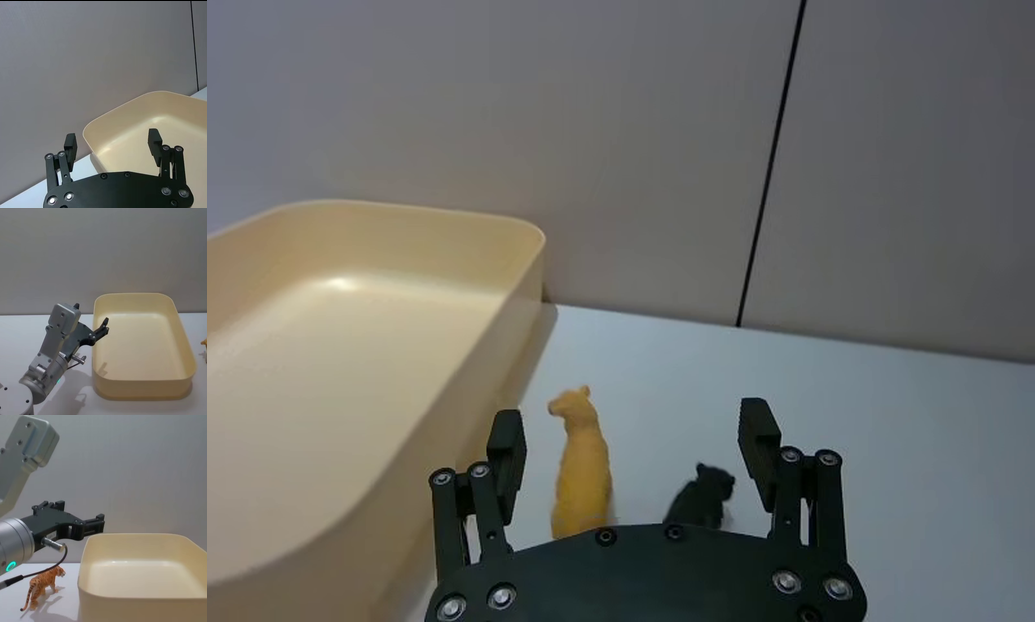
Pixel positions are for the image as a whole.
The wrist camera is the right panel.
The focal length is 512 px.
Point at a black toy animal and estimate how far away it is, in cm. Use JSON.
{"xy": [703, 496], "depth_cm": 30.7}
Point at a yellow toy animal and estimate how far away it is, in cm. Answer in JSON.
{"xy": [581, 462], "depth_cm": 25.7}
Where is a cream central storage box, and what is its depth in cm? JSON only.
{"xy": [466, 246], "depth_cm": 46.3}
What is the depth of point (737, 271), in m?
0.445
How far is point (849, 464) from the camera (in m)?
0.338
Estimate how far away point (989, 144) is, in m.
0.355
